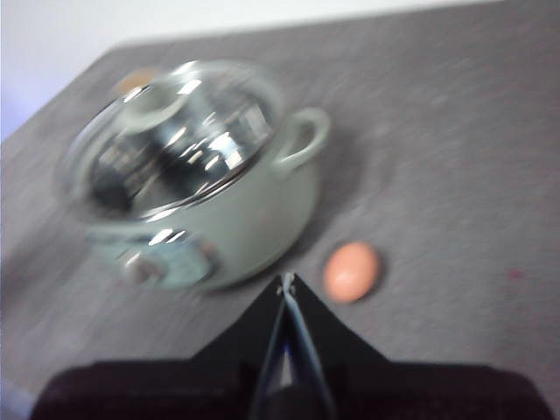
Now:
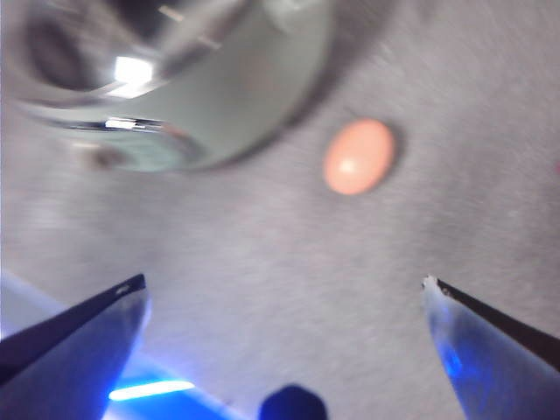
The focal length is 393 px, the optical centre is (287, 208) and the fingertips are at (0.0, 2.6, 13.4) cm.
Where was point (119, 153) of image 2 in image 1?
[159, 265]
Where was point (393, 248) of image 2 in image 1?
[391, 348]
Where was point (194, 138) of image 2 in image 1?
[220, 252]
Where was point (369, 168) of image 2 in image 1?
[360, 280]
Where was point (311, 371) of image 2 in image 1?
out of view
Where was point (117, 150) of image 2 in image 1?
[158, 262]
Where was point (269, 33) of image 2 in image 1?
[272, 181]
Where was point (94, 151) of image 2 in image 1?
[138, 263]
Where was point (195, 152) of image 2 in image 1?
[218, 268]
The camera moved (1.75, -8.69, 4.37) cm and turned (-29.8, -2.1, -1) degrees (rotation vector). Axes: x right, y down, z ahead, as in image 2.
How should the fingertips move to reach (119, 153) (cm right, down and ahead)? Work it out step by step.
Match in image 1: (159, 265)
Lens distortion: small
Corrected for the turn = (159, 265) rotated by (29.8, 2.1, 1) degrees = (168, 51)
Shift in y = 51 − 153 = -102 px
Pixels from centre = 51 − 208 = -157 px
Depth = (focal length × move down − pixels from centre × move ahead) / shift = (393 × (-8.69) − (-157) × 4.37) / (-102) = (-3415.17 − (-686.09)) / (-102) = -2729.08 / (-102) = 26.8 cm
Right of the camera ≈ -11.3 cm
Down from the camera ≈ -3.7 cm
Offset = (right, down, depth) − fingertips = (-11.3, -3.7, 26.8) − (0.0, 2.6, 13.4) = (-11.3, -6.3, 13.4) cm
Would the fingertips close on that exact spot? no
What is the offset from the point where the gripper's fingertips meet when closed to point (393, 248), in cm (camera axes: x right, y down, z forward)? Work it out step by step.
Match in image 1: (391, 348)
Lens distortion: small
Corrected for the turn = (391, 348) rotated by (29.8, 2.1, 1) degrees = (401, 140)
Shift in y = 140 − 248 = -108 px
Pixels from centre = 140 − 208 = -68 px
Depth = (focal length × move down − pixels from centre × move ahead) / shift = (393 × (-8.69) − (-68) × 4.37) / (-108) = (-3415.17 − (-297.16)) / (-108) = -3118.01 / (-108) = 28.9 cm
Right of the camera = (x − centre x) × depth / focal length = (393 − 287) × 28.9 / 393 = 7.8 cm
Down from the camera = (y − centre y) × depth / focal length = (248 − 208) × 28.9 / 393 = 2.9 cm
Offset = (right, down, depth) − fingertips = (7.8, 2.9, 28.9) − (0.0, 2.6, 13.4) = (7.8, 0.3, 15.5) cm
Would the fingertips close on that exact spot? no
